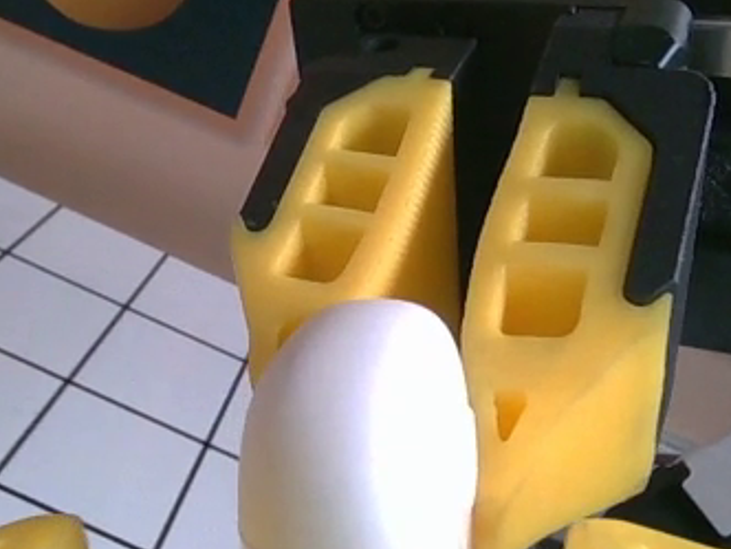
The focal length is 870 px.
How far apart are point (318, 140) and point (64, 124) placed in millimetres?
683

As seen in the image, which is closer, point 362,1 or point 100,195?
point 362,1

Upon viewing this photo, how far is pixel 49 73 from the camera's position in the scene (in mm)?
740

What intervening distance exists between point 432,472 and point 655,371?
0.041 m

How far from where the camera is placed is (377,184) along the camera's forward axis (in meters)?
0.132

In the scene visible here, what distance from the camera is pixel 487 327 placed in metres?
0.113

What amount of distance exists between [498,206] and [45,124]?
0.718 metres

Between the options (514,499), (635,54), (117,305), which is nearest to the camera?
(514,499)

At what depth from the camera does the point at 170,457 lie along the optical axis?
21.50 inches

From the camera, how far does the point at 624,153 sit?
123 mm

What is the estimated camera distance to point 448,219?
0.481 ft

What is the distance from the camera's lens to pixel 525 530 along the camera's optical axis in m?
0.106

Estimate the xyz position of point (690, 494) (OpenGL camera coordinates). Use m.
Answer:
(0.169, -0.114, -0.467)

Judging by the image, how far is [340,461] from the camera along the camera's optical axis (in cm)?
7.9

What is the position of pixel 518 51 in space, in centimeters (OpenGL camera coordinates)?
(2.6, 3.9, -15.2)

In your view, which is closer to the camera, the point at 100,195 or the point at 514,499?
the point at 514,499

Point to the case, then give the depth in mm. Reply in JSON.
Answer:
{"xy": [351, 506], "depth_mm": 81}

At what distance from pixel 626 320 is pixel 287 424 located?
0.161 feet
